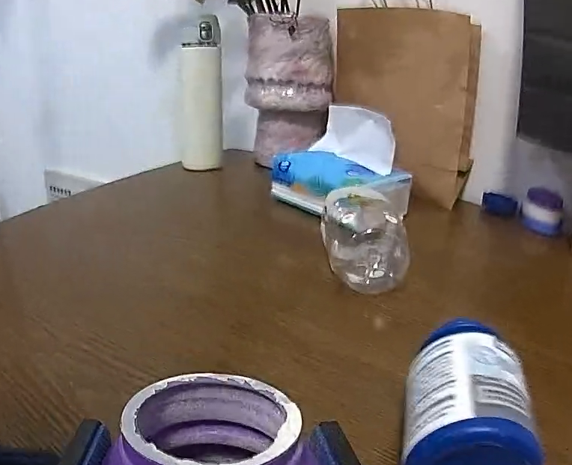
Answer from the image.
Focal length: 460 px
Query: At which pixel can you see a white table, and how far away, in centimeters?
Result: I can't tell, because I don't see any white table.
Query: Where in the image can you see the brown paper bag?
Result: (409, 86)
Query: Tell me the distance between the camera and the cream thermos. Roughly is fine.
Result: 64 cm
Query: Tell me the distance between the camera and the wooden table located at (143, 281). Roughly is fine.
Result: 36 cm
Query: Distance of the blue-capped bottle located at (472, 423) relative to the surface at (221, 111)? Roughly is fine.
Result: 59 cm
